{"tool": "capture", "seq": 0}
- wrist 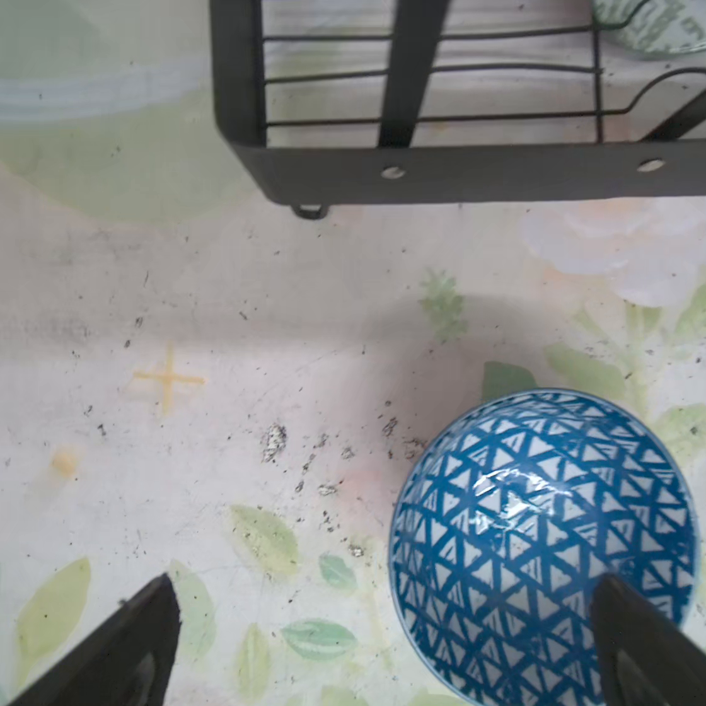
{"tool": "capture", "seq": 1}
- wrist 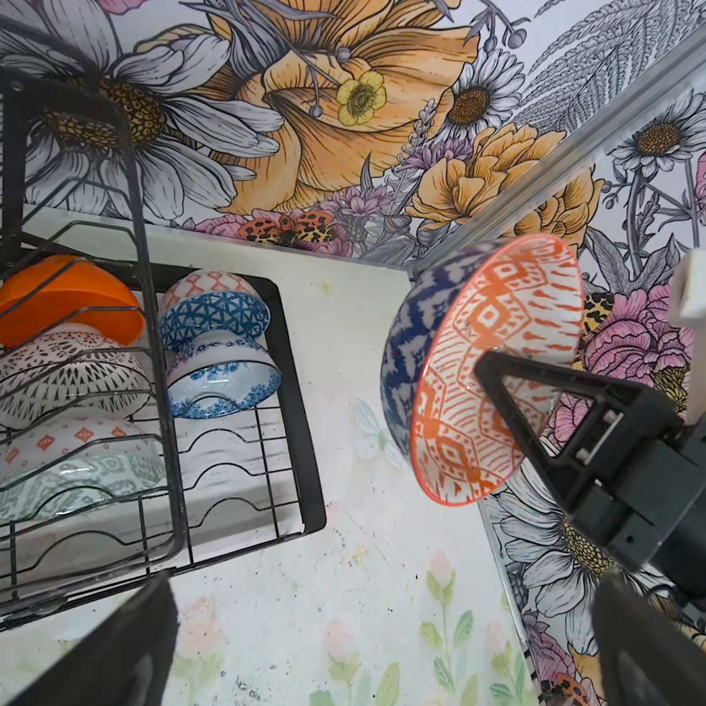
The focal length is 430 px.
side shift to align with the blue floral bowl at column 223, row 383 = left by 18.1 cm
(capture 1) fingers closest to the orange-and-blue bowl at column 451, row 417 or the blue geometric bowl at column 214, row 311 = the orange-and-blue bowl
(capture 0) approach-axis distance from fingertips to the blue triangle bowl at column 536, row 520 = 7.6 cm
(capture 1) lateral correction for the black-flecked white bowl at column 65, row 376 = left
